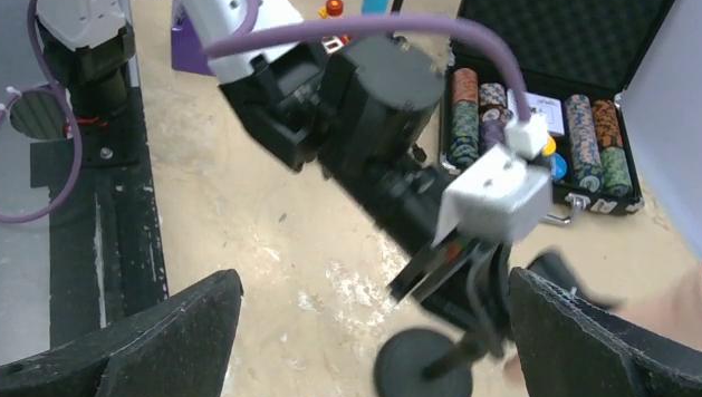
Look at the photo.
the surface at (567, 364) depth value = 10 centimeters
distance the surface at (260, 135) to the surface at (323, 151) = 5 centimeters
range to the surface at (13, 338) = 48 centimeters
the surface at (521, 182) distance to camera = 26 centimeters
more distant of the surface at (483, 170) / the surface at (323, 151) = the surface at (323, 151)
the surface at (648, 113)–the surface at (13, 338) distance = 89 centimeters
